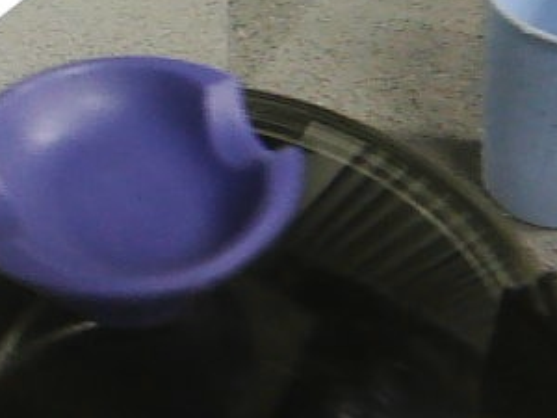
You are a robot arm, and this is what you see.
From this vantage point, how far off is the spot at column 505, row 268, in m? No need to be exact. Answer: It's 0.23 m away.
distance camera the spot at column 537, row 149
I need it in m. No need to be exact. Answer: That's 0.40 m.
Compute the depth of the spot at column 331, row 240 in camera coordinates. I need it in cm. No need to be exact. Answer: 25 cm from the camera.
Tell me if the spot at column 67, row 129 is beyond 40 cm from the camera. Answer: no
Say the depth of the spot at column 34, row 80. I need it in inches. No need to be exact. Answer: About 7 in.
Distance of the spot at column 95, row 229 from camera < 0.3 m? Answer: yes
